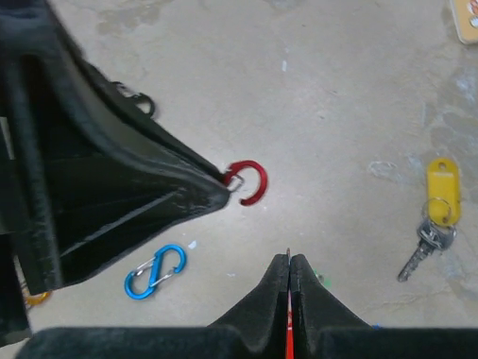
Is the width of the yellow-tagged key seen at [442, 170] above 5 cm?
no
